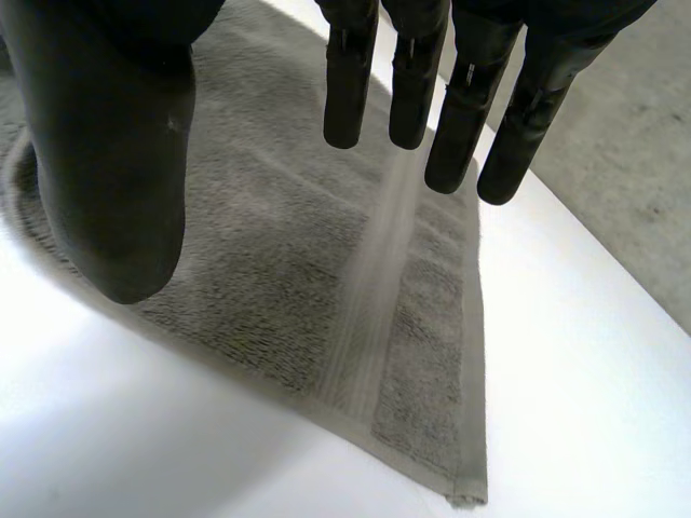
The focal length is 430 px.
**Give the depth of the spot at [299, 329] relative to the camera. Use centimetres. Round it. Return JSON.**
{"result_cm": 21}

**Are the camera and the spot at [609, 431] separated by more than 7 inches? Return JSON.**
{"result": true}

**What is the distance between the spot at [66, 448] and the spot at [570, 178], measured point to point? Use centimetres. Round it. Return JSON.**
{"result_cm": 67}

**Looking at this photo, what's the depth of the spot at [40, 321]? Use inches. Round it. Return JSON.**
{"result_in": 6}

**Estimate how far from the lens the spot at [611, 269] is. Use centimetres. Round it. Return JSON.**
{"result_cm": 55}

